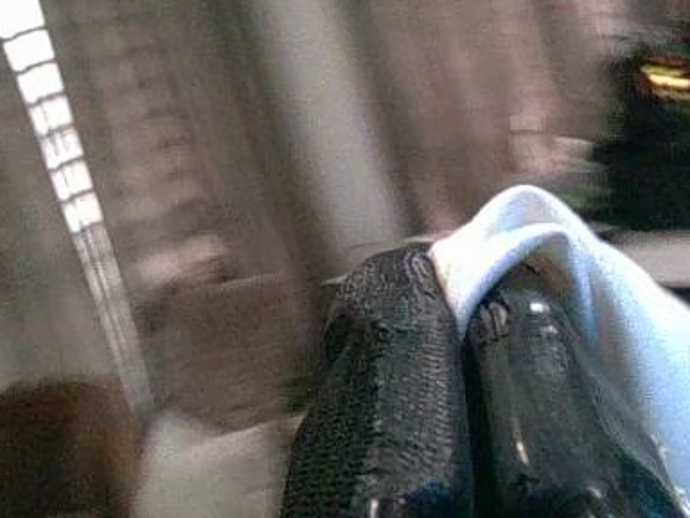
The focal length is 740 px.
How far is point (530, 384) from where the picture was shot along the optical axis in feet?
0.216

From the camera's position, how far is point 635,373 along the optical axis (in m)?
0.090

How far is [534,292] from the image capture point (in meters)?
0.078

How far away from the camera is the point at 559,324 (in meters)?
0.074

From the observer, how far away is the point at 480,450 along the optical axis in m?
0.064

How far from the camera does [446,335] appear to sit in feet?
0.234

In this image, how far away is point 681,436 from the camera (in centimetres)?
9.2

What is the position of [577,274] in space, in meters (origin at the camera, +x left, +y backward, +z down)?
(-0.028, -0.087, 0.002)

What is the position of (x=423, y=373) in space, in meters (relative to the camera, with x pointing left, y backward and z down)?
(-0.007, -0.065, 0.010)

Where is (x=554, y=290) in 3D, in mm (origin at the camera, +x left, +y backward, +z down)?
(-24, -81, 4)

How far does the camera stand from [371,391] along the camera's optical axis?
63mm

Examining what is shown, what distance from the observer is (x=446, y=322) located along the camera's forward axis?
2.89 inches
